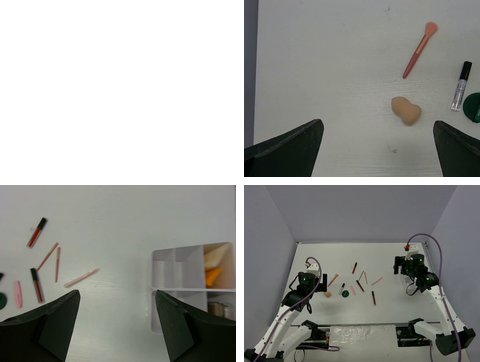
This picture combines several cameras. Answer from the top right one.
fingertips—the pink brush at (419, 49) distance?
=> 9.3 inches
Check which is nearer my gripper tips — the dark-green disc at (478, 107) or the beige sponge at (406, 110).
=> the beige sponge
